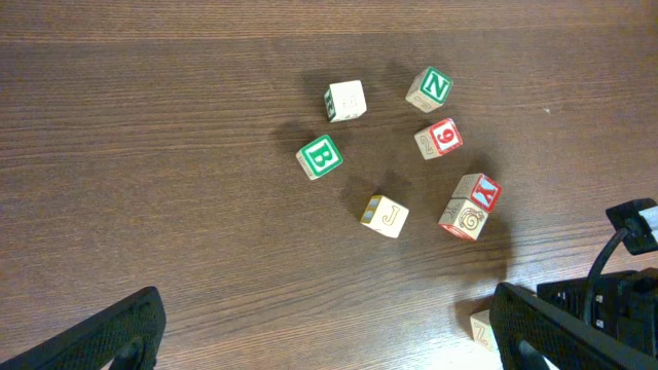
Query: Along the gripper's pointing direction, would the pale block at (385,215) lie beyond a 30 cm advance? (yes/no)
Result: No
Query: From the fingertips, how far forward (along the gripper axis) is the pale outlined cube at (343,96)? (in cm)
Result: Approximately 24.6 cm.
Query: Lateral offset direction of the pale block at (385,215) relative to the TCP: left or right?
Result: Easy: right.
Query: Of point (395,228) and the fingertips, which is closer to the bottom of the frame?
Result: The fingertips are nearer the bottom of the frame than point (395,228).
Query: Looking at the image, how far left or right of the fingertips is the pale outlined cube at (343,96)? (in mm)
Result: Just about 12 mm to the right.
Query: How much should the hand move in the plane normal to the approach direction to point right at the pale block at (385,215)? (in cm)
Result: It's 5.1 cm to the right and 9.1 cm down in the gripper's frame.
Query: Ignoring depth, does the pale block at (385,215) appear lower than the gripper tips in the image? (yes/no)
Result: No.
